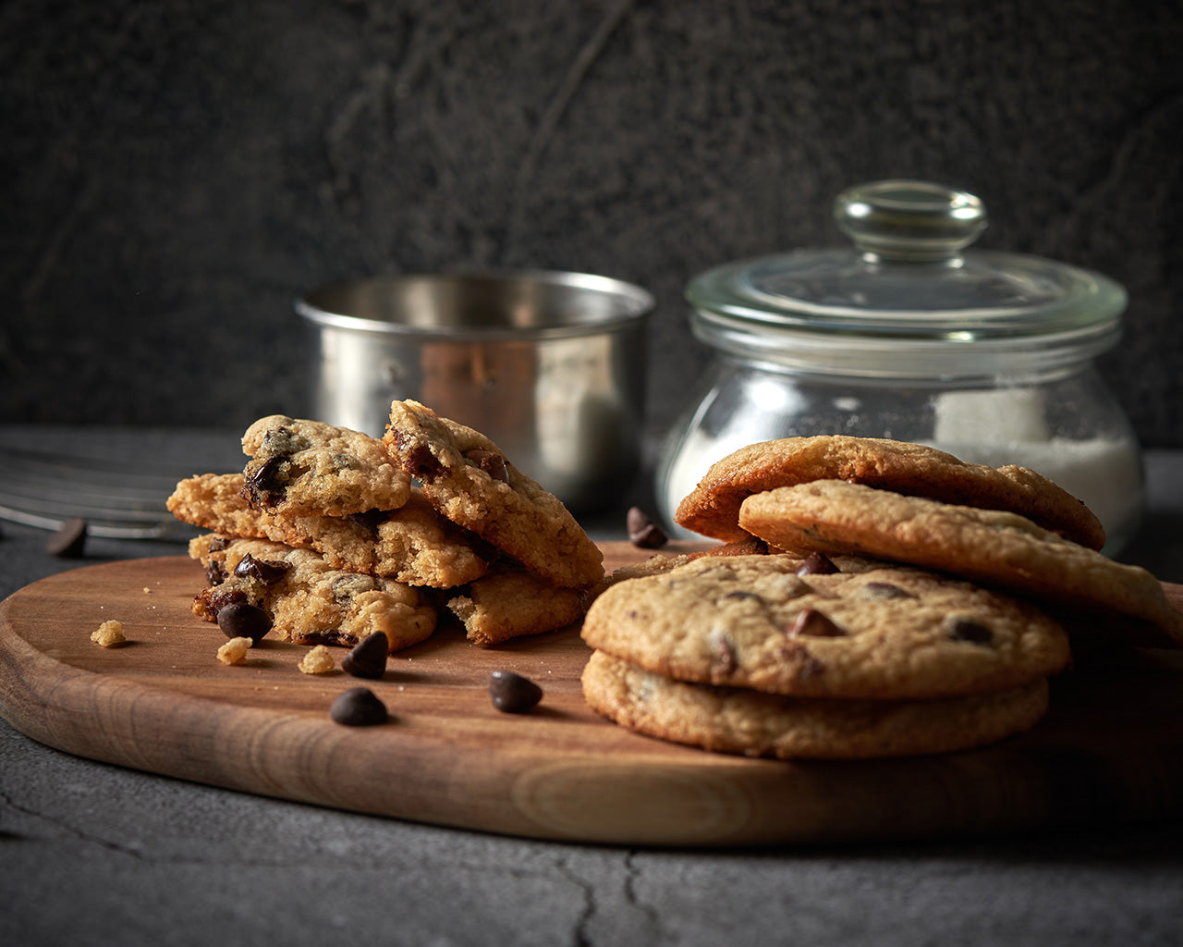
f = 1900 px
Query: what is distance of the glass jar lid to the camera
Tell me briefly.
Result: 17.8 inches, roughly.
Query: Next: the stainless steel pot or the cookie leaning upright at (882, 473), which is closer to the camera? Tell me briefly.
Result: It's the cookie leaning upright.
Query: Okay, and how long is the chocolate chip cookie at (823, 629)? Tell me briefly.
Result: 3.2 inches end to end.
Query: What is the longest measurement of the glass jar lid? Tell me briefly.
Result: It's about 4.1 inches long.
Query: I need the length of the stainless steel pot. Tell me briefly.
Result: Looks like 3.6 inches.
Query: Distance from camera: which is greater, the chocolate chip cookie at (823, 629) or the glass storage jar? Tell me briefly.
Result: The glass storage jar is the more distant one.
